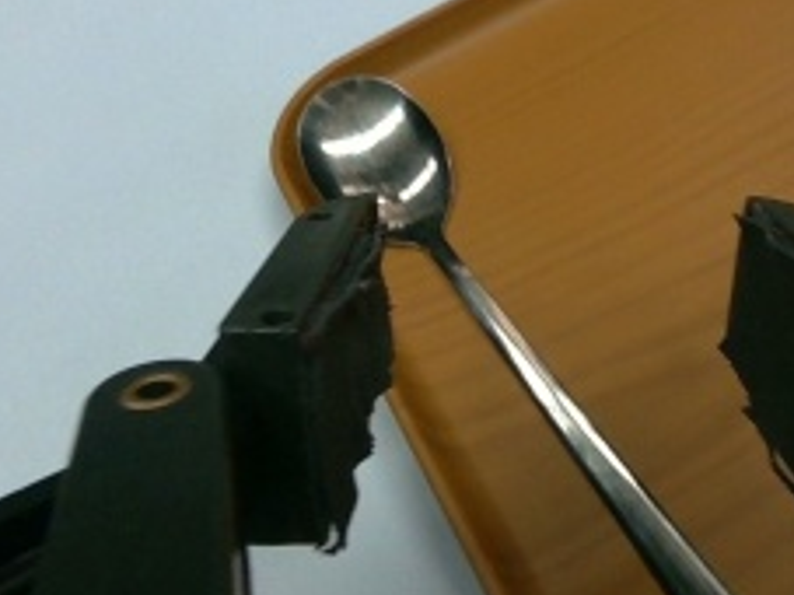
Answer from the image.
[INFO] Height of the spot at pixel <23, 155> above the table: 0.000 m.
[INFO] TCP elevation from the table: 0.061 m.
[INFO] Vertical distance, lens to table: 0.156 m.
